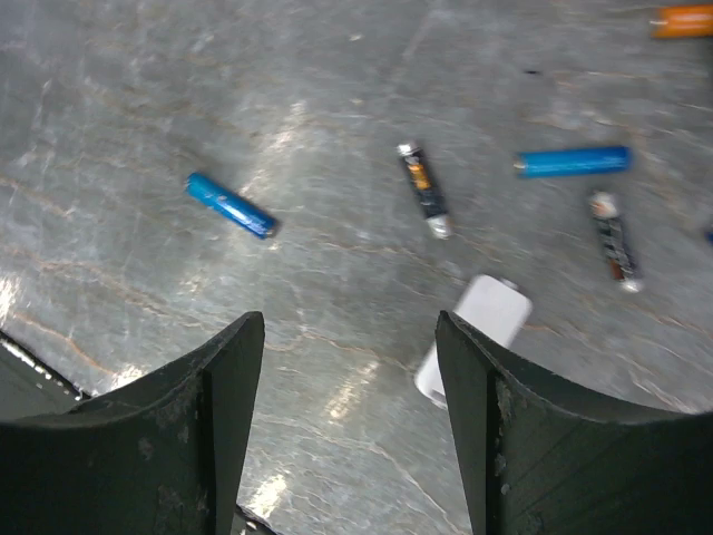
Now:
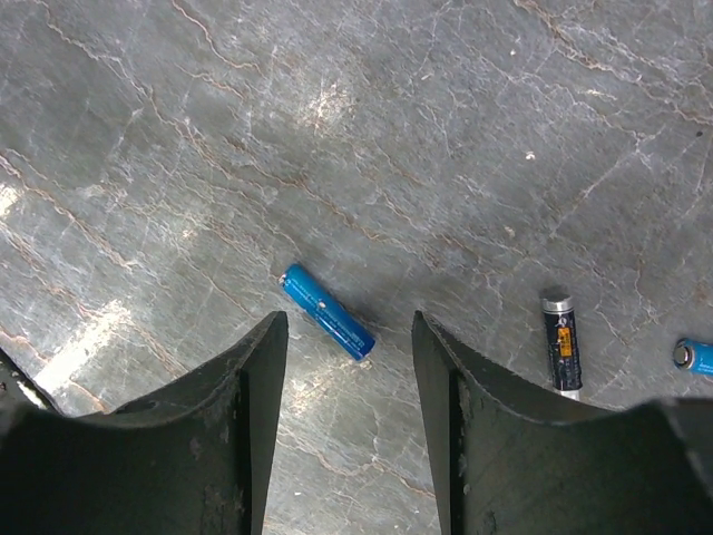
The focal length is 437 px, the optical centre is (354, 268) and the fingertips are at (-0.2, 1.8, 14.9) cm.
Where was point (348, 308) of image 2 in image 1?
[247, 200]
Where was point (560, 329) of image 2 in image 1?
[410, 166]
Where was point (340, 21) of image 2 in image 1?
out of view
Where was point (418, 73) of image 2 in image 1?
out of view
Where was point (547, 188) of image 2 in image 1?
[375, 60]
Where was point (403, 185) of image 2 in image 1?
[264, 88]
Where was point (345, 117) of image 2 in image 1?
[207, 46]
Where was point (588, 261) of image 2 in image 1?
[425, 110]
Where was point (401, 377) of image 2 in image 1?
[306, 249]
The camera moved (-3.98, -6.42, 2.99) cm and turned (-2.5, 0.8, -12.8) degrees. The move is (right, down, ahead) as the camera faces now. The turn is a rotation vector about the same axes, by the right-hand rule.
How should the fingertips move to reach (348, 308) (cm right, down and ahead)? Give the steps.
Match in image 1: (247, 200)
Lens distortion: small
Without the rotation = (247, 200) rotated by (2.5, -0.8, 12.8) degrees = (260, 157)
Disparity in y = 157 - 308 = -151 px
Pixels from centre = 157 - 268 = -111 px
Depth = (focal length * move down - pixels from centre * move ahead) / disparity = (437 * (-6.42) - (-111) * 2.99) / (-151) = (-2805.54 - (-331.89)) / (-151) = -2473.65 / (-151) = 16.4 cm
Right of the camera = (x - centre x) * depth / focal length = (348 - 354) * 16.4 / 437 = -0.2 cm
Down from the camera = (y - centre y) * depth / focal length = (308 - 268) * 16.4 / 437 = 1.5 cm
Offset = (right, down, depth) - fingertips = (-0.2, 1.5, 16.4) - (-0.2, 1.8, 14.9) = (0.0, -0.3, 1.5) cm
Between the fingers? maybe
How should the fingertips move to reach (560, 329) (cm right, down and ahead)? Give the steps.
Match in image 1: (410, 166)
Lens distortion: small
Without the rotation = (410, 166) rotated by (2.5, -0.8, 12.8) degrees = (428, 161)
Disparity in y = 161 - 329 = -168 px
Pixels from centre = 161 - 268 = -107 px
Depth = (focal length * move down - pixels from centre * move ahead) / disparity = (437 * (-6.42) - (-107) * 2.99) / (-168) = (-2805.54 - (-319.93)) / (-168) = -2485.61 / (-168) = 14.8 cm
Right of the camera = (x - centre x) * depth / focal length = (560 - 354) * 14.8 / 437 = 7.0 cm
Down from the camera = (y - centre y) * depth / focal length = (329 - 268) * 14.8 / 437 = 2.1 cm
Offset = (right, down, depth) - fingertips = (7.0, 2.1, 14.8) - (-0.2, 1.8, 14.9) = (7.2, 0.3, -0.1) cm
Between the fingers? no
